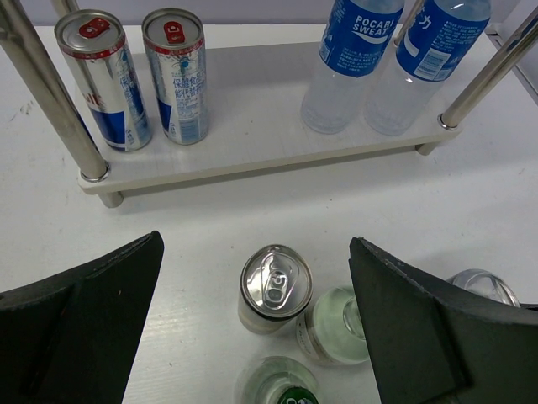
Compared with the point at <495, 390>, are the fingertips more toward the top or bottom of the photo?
top

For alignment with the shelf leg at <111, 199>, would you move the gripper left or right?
left

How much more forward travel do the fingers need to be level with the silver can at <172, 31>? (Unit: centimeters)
20.3

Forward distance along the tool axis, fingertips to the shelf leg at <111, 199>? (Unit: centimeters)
16.8

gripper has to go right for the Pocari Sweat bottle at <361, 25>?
yes

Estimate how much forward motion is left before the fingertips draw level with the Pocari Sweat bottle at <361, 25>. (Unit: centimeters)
22.6

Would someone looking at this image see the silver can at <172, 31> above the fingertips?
yes

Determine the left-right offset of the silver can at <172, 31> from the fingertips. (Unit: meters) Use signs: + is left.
+0.076

